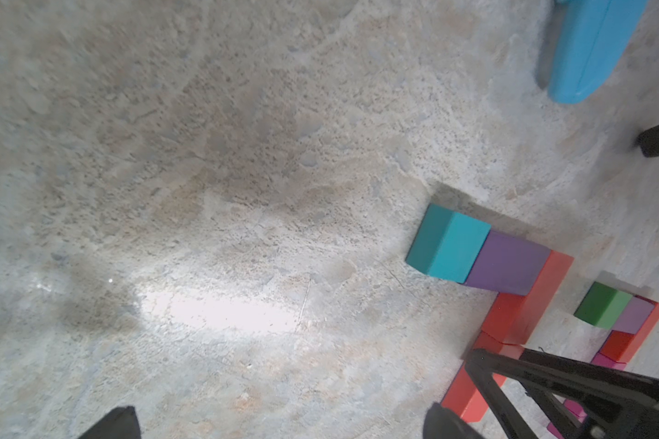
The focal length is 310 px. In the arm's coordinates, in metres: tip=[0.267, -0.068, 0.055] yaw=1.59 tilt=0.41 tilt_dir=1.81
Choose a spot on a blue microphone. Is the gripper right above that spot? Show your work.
Blue microphone: at (599, 24)
Going straight down, the gripper lands at: (243, 330)
Error right in the picture ≈ 0.140 m
Error up in the picture ≈ 0.109 m
Picture right, in the arm's axes = (cos(yaw), sin(yaw)) = (cos(1.59), sin(1.59)) = (-0.019, 1.000)
Picture up, in the arm's axes = (-sin(yaw), cos(yaw)) = (-1.000, -0.019)
Move = error right · picture right + error up · picture up = 0.140 · (-0.019, 1.000) + 0.109 · (-1.000, -0.019) = (-0.112, 0.138) m
New position = tip + move = (0.267, -0.068) + (-0.112, 0.138) = (0.155, 0.070) m
Length of the move = √((-0.112)² + 0.138²) = 0.178 m
Lined up (within 0.02 m)? 0.178 ≥ 0.02, so no
